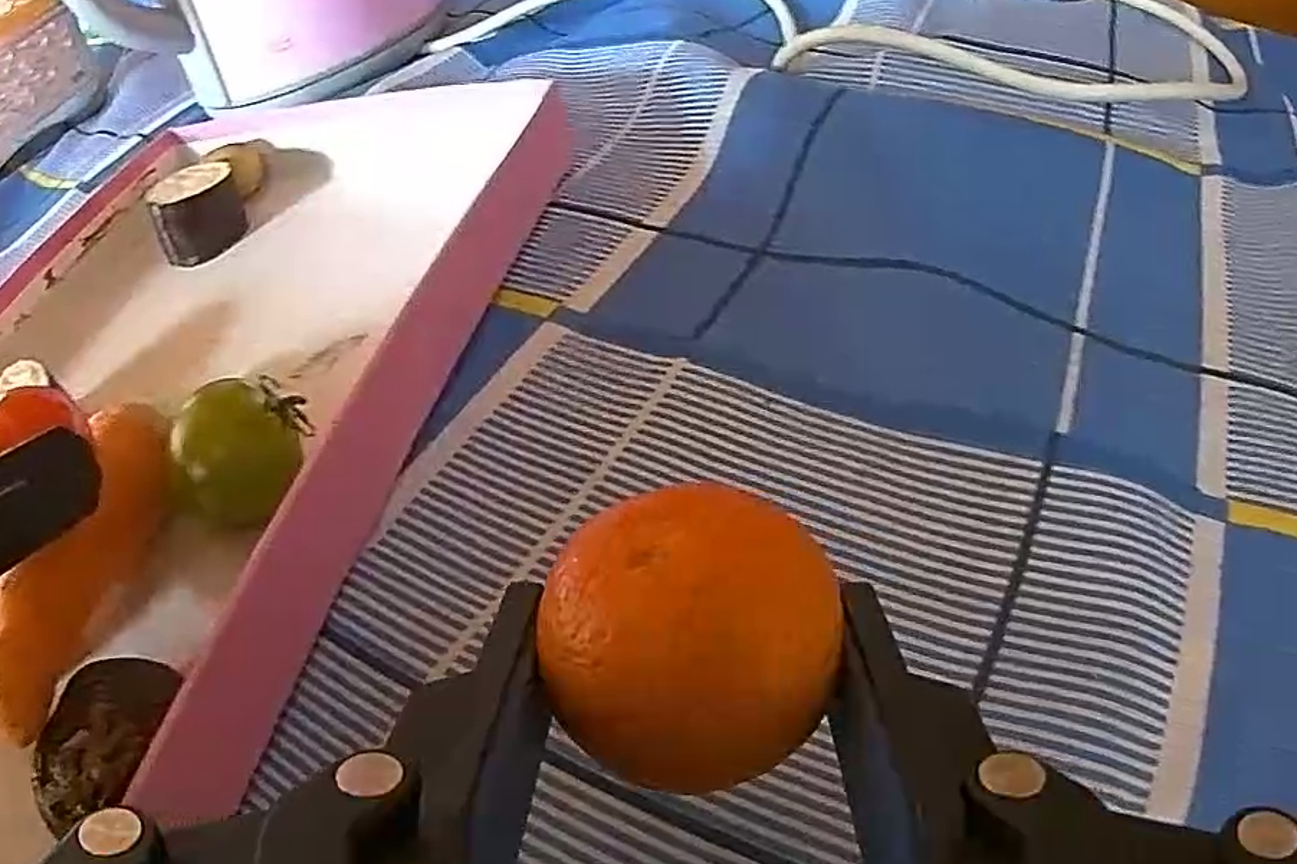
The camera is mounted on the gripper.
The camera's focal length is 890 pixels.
If the camera focused exactly on the orange at pixel column 693, row 608, would the green fruit at pixel column 239, row 440 be blurred because it lies behind the focus or in front of the focus?
Answer:
Behind the focus.
Which direction, right or left, would you tug the green fruit at pixel column 239, row 440 to get it nearer the middle of the image?
Answer:
Right.
With only the camera's flash lighting them and equally reflective surfaces, which should I tell someone will look brighter, the orange at pixel column 693, row 608 or the carrot at pixel column 55, row 595?
Answer:
The orange.
Is this statement false or true: the orange at pixel column 693, row 608 is not to the left of the green fruit at pixel column 239, row 440?
Answer:
True.
If this photo were turned upside down, which would then appear lower in it: the carrot at pixel column 55, row 595 or the green fruit at pixel column 239, row 440?
Answer:
The green fruit.
Which way would a fan aimed from the orange at pixel column 693, row 608 at the carrot at pixel column 55, row 595 push the air, right or left as seen by the camera?
Answer:
Left.
